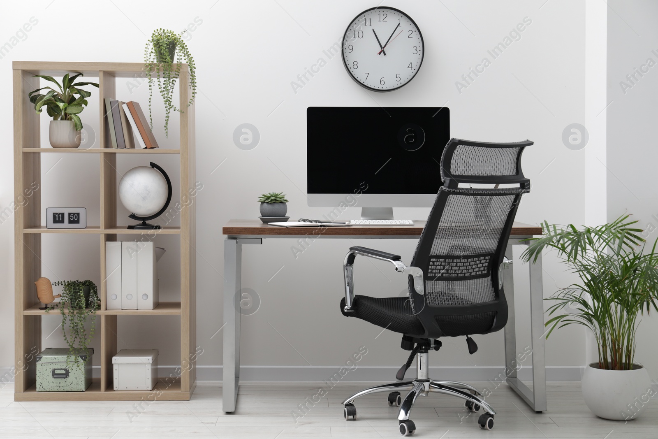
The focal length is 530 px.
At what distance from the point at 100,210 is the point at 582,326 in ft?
9.25

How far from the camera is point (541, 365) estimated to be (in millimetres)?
2574

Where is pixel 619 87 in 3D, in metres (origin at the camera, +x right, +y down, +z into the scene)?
(1.60, -0.73, 2.92)

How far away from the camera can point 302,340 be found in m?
3.15

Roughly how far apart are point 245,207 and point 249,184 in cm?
14

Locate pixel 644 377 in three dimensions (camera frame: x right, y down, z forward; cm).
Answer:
(147, 73, 246)

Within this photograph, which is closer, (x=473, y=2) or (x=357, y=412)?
(x=357, y=412)

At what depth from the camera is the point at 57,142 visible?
2.74 meters

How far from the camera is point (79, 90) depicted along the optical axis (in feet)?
9.08

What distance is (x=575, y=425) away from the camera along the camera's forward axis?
8.09ft

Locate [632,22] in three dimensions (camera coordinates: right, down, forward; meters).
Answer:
(1.67, -1.08, 2.92)

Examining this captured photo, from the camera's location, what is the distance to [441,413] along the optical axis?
2.61 meters

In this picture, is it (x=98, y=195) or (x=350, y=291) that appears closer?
(x=350, y=291)

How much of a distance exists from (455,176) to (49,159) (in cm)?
234

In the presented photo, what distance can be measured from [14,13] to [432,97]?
2.46 meters

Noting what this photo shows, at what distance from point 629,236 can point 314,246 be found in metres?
1.77

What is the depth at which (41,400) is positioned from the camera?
2.73 metres

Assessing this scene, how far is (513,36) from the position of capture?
3.13 meters

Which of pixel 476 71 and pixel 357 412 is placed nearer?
pixel 357 412

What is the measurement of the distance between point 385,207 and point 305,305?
786 millimetres

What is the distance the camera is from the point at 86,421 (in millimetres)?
2461
